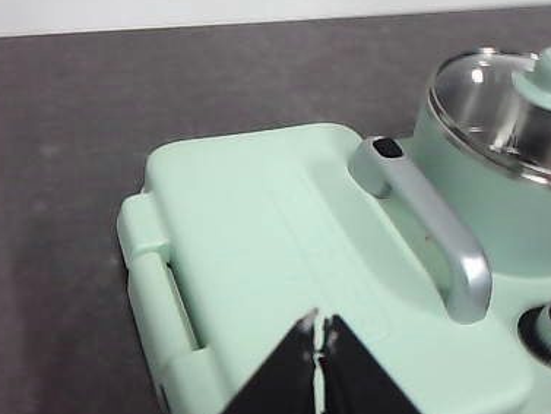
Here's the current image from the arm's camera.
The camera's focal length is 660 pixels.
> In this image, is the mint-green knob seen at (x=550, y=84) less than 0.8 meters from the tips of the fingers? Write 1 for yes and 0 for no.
1
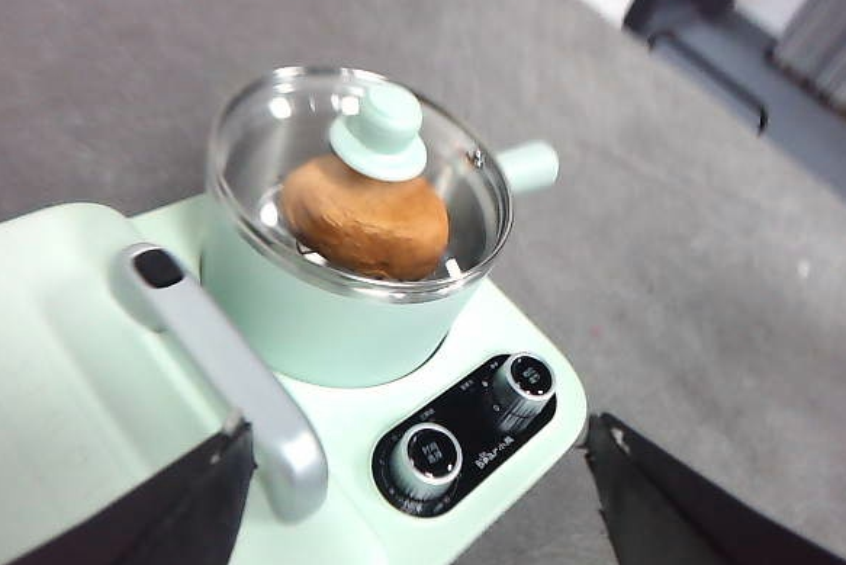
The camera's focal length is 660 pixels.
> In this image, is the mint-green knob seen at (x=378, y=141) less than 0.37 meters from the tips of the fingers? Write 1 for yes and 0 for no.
1
